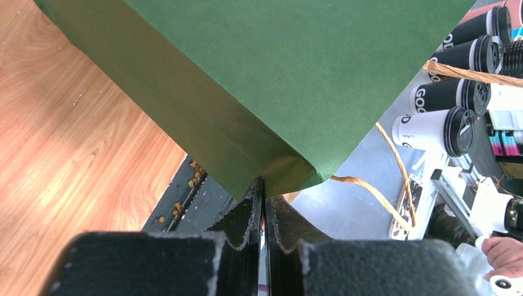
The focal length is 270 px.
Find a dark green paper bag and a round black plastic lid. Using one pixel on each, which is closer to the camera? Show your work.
Dark green paper bag: at (267, 79), depth ≈ 9.9 cm
Round black plastic lid: at (458, 129), depth ≈ 44.2 cm
Comparison: 9.9 < 44.2
Answer: dark green paper bag
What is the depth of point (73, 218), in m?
0.252
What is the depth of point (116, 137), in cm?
26.8
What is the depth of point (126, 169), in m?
0.275
